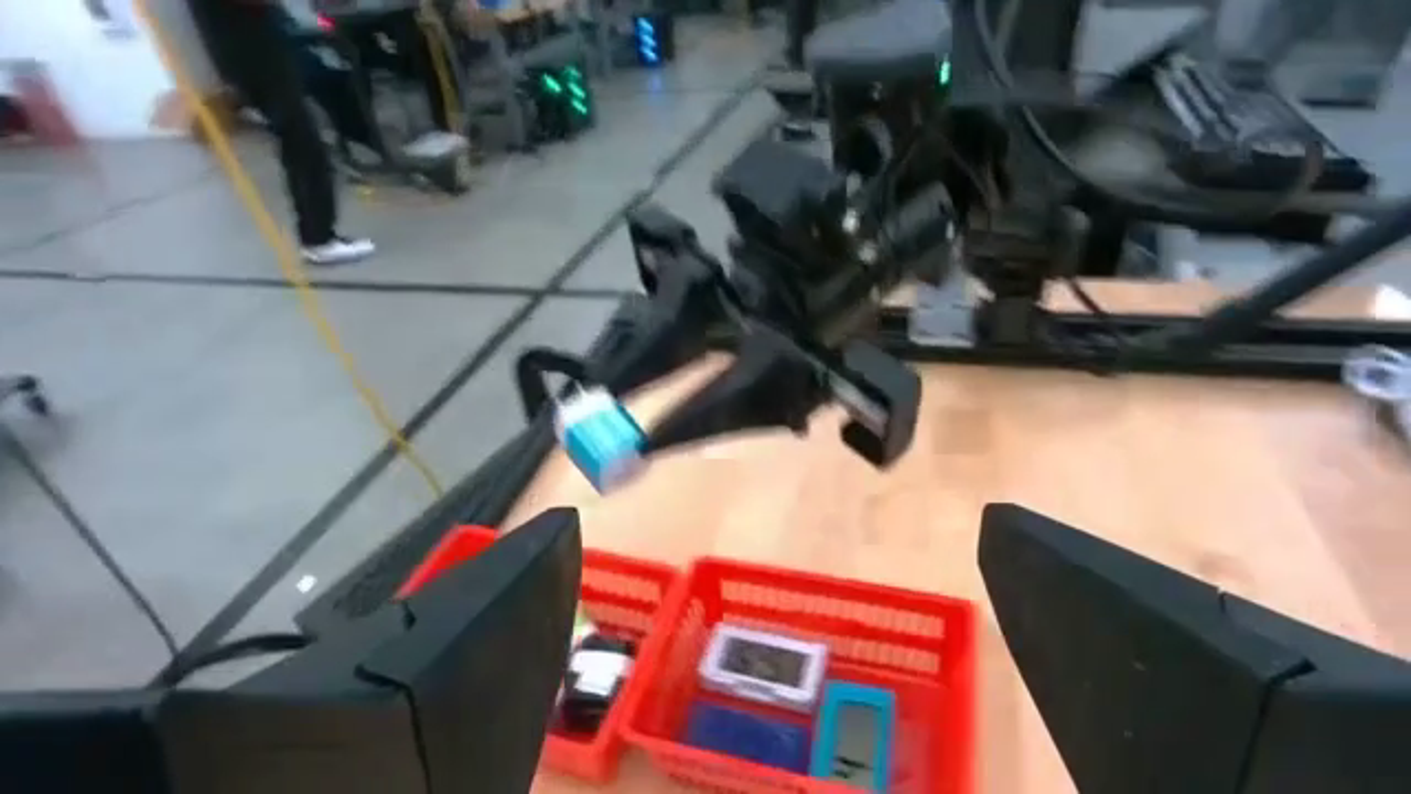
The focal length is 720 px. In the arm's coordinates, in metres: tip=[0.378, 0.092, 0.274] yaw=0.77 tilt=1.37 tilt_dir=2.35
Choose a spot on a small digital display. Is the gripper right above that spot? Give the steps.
Small digital display: pixel (757, 660)
Going straight down, the gripper lands: below the image
Offset right in the image ≈ -0.009 m
Offset up in the image ≈ 0.176 m
Image right, in the arm's axes = (cos(yaw), sin(yaw)) = (cos(0.77), sin(0.77)) = (0.718, 0.696)
Image up, in the arm's axes = (-sin(yaw), cos(yaw)) = (-0.696, 0.718)
Move = offset right × image right + offset up × image up = -0.009 × (0.718, 0.696) + 0.176 × (-0.696, 0.718) = (-0.129, 0.120) m
Target = tip + move = (0.378, 0.092) + (-0.129, 0.120) = (0.249, 0.212) m
Distance to move = √((-0.129)² + 0.120²) = 0.176 m
Lined up (within 0.02 m)? 0.176 ≥ 0.02, so no
